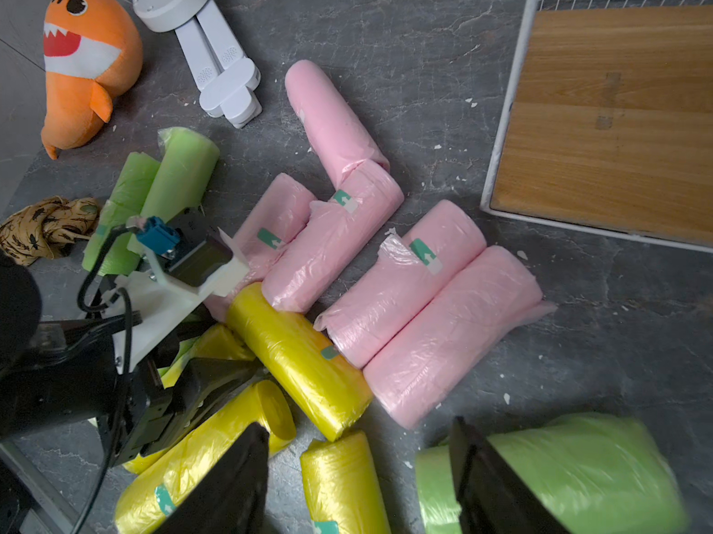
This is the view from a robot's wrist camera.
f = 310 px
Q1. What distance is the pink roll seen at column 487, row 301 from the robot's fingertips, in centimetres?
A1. 14 cm

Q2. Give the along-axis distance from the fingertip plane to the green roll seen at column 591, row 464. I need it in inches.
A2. 2 in

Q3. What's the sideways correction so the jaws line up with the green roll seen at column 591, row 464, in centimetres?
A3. right 13 cm

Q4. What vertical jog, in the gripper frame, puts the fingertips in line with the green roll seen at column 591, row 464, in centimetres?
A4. down 9 cm

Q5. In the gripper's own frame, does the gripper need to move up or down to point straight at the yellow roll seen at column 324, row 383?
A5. down

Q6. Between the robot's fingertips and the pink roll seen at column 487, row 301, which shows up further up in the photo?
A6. the pink roll seen at column 487, row 301

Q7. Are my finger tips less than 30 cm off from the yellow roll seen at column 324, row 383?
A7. yes

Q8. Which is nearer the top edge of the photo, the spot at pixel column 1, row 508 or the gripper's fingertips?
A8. the gripper's fingertips

